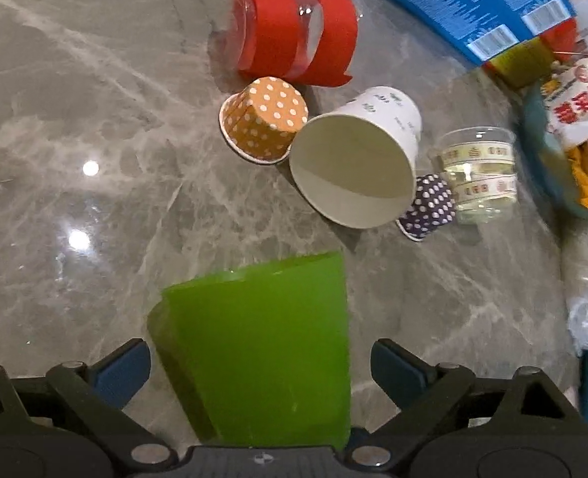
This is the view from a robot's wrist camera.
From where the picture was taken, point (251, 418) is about 115 millimetres away.
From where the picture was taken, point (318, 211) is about 232 millimetres away.
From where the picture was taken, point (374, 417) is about 218 millimetres away.
